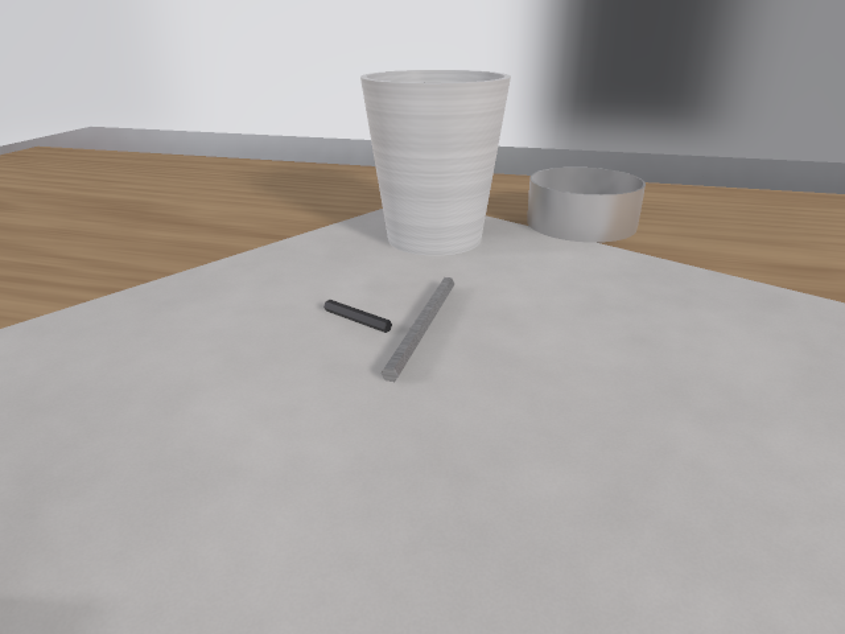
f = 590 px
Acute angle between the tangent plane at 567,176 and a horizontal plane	90°
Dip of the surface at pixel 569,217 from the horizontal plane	89°
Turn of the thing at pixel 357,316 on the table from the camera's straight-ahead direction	53°
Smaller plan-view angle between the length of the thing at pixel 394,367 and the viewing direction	17°
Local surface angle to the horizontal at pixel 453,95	83°
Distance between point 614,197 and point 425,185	10.9 centimeters
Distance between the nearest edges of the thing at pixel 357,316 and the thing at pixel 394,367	0.9 centimeters
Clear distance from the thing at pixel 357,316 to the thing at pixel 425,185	7.5 centimeters
